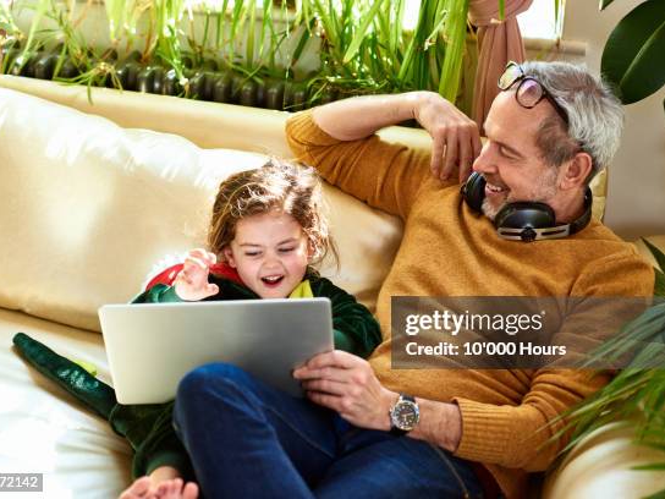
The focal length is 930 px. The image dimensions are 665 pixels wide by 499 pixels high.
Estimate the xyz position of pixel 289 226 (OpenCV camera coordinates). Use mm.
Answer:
(-75, -39, 1603)

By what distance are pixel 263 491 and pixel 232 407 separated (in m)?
0.12

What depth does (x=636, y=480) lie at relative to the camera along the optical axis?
4.15ft

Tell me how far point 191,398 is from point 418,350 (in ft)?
1.55

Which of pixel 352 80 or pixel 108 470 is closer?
pixel 108 470

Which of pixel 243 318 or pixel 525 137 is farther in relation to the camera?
pixel 525 137

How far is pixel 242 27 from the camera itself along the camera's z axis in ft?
7.93

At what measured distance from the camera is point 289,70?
7.82 ft

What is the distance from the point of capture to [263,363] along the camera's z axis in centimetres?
144

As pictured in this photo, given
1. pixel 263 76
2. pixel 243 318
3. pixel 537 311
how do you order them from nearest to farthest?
pixel 243 318, pixel 537 311, pixel 263 76

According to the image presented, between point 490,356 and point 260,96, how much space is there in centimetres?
103

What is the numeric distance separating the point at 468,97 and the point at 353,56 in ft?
0.96

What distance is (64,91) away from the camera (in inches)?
87.0

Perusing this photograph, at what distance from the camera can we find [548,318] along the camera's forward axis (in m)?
1.62

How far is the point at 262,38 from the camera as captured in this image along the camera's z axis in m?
2.25

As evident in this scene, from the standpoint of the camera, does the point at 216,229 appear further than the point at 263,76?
No

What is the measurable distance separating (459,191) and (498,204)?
0.11 meters

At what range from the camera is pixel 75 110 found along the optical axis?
2.07 m

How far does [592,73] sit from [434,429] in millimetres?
704

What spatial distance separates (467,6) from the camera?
6.50 ft

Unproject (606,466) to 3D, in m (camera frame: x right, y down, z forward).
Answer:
(0.39, 0.31, 1.32)

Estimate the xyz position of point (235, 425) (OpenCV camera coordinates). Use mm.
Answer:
(-137, 247, 1313)

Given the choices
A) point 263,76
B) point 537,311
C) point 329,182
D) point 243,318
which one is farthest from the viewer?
point 263,76
